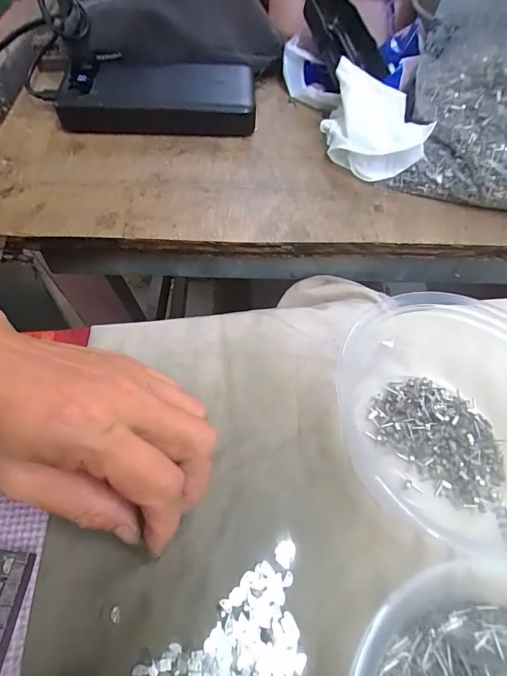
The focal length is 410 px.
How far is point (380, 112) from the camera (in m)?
0.289
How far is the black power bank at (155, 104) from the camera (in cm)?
34.1
